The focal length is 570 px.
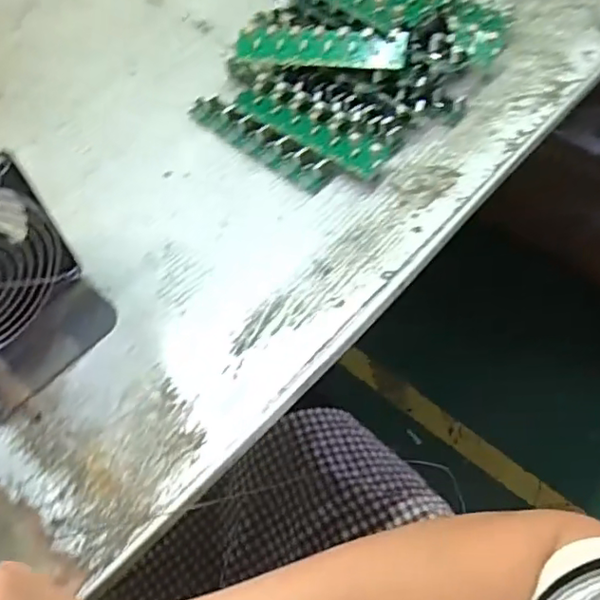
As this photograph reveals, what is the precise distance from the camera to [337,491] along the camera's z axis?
519 mm

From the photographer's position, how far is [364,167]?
0.438 m

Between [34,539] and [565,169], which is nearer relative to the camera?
[34,539]

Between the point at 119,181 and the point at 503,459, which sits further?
the point at 503,459

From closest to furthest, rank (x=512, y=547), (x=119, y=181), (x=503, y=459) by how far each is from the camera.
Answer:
(x=512, y=547)
(x=119, y=181)
(x=503, y=459)

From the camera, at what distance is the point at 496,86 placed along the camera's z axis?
495 millimetres

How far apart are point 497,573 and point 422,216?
25.2cm

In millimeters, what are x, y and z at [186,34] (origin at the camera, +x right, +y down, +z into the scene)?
(-108, -252, 544)

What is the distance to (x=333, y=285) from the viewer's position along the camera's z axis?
15.77 inches

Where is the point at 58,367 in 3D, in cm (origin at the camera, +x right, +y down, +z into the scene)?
(-15.6, 4.4, 37.1)

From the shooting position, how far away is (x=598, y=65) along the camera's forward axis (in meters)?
0.515

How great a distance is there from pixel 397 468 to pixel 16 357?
35.5 centimetres

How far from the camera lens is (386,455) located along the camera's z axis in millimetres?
567

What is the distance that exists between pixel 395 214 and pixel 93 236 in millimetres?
225

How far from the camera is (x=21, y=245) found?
0.348 metres

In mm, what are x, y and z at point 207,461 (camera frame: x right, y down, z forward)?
(-55, 96, 340)

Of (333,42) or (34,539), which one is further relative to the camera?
(333,42)

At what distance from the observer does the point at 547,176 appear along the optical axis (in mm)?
1047

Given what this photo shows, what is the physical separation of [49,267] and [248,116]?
200mm

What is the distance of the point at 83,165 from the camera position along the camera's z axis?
46.0cm

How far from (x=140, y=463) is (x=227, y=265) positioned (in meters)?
0.148

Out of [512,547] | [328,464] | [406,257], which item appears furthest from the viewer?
[328,464]

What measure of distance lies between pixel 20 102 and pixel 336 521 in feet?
1.511
